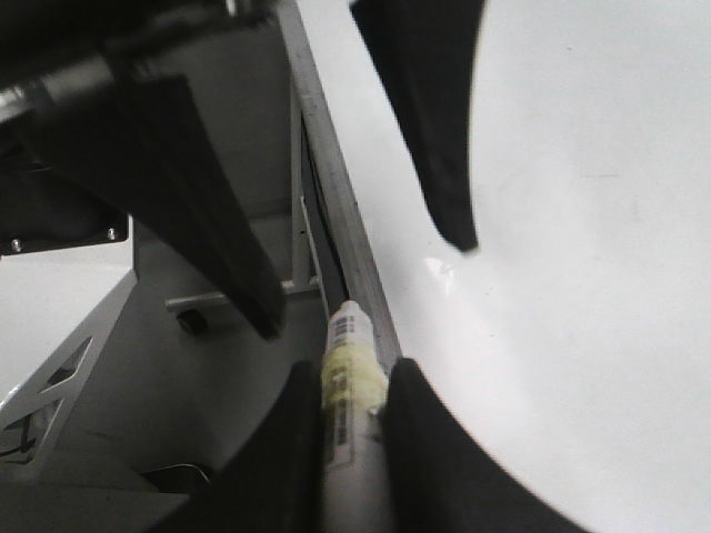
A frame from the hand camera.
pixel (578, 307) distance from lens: 23.6 cm
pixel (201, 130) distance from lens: 10.6 cm
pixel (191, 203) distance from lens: 10.5 cm
